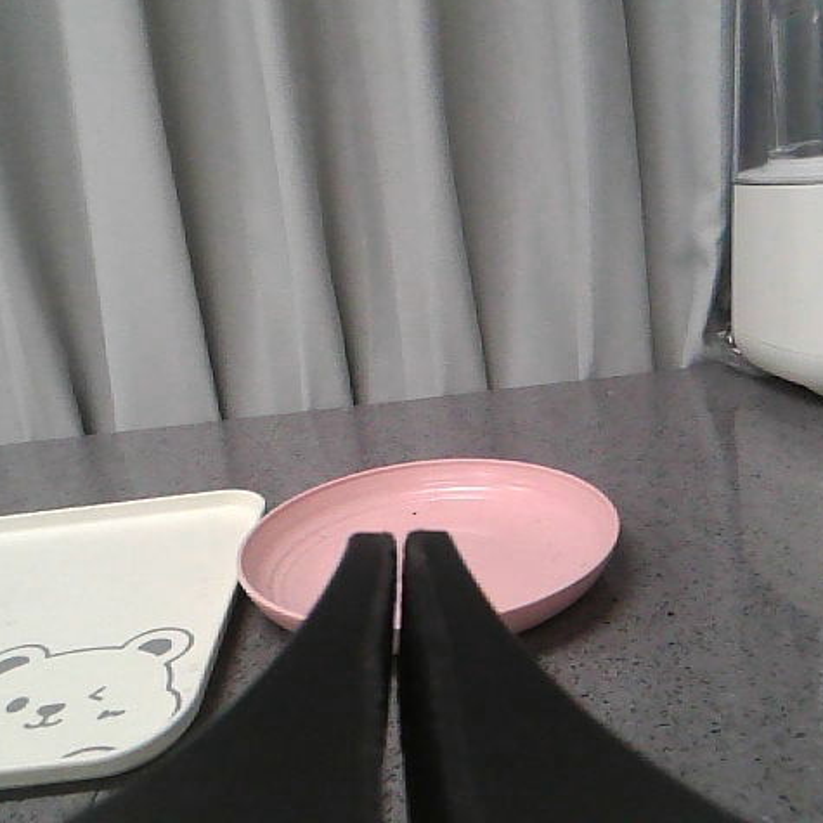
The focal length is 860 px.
Ignoring the half of the frame that the winking bear drawing at (38, 706) is in, which half remains to look at, left or right?
right
In the picture, is moving to the tray at (30, 648) from the centre a move away from or towards the left edge?
towards
